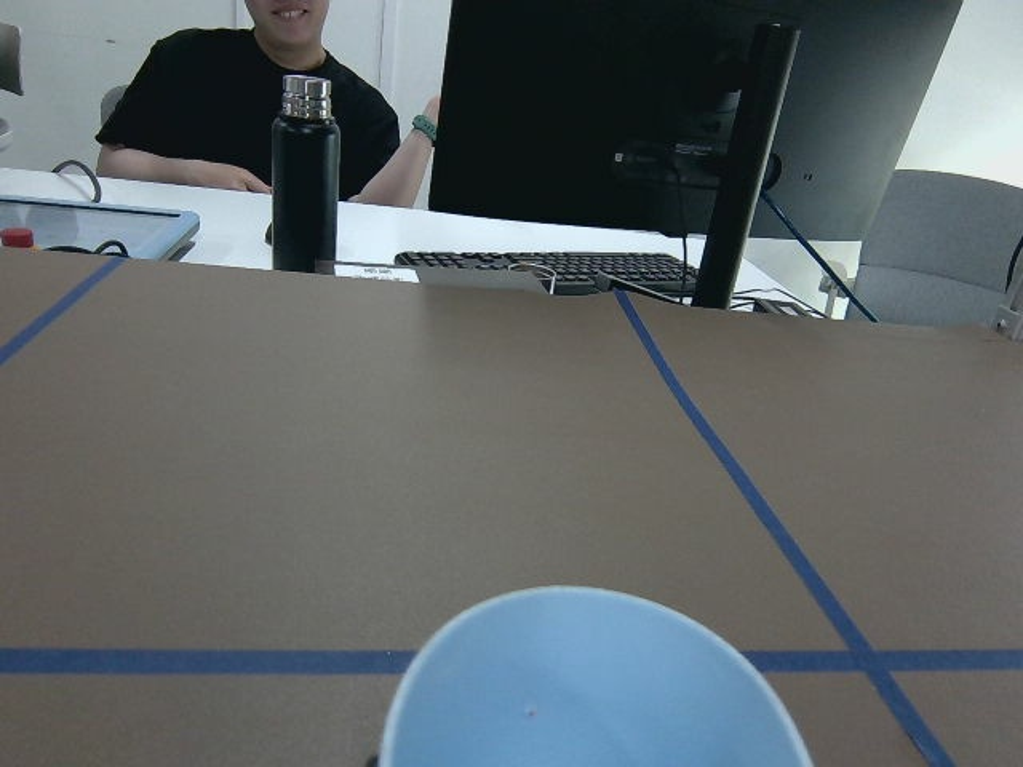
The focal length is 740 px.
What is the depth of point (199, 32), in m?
1.344
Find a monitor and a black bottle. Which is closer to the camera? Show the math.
Monitor: at (587, 111), depth ≈ 68.4 cm
Black bottle: at (304, 136), depth ≈ 76.2 cm
Depths: 68.4 < 76.2
Answer: monitor
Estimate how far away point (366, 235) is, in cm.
106.4
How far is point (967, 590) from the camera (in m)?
0.334
